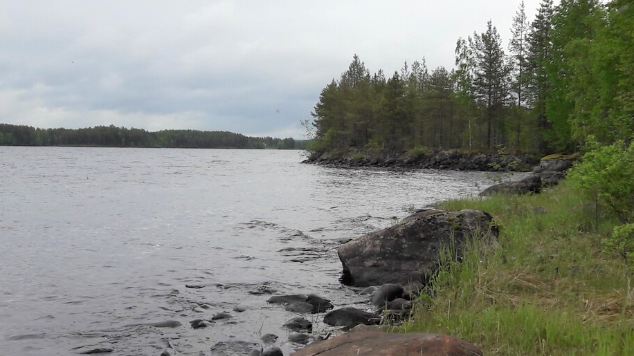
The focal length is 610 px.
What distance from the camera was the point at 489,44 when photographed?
69292mm

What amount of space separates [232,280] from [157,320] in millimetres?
3029

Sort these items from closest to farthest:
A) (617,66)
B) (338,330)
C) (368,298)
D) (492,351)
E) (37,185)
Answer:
(492,351) → (338,330) → (368,298) → (617,66) → (37,185)

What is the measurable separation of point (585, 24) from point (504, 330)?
149ft

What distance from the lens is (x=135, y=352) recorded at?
338 inches

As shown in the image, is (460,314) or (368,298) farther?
(368,298)

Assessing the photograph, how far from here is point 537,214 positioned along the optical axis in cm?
1584

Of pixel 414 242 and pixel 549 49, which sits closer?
pixel 414 242

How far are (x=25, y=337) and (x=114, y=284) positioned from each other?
344 cm

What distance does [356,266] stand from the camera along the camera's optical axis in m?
12.7

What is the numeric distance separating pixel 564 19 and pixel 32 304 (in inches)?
1940

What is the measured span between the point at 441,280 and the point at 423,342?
4.22m

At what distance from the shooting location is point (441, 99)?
77.2m

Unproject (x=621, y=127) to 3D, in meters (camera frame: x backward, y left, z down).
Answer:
(-17.44, -9.04, -1.49)

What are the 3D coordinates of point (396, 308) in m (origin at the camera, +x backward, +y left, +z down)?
(-9.88, -1.31, 2.15)

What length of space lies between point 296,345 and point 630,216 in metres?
6.55

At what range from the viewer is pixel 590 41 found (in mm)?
37975

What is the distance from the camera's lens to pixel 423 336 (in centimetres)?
574

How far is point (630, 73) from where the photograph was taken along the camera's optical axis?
2203 cm

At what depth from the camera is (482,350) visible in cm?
607

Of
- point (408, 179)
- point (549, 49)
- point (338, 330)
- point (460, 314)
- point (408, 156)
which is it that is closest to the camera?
point (460, 314)

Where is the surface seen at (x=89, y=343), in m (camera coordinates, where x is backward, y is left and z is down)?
(-9.01, 3.29, 2.41)

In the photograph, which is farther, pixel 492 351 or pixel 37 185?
pixel 37 185
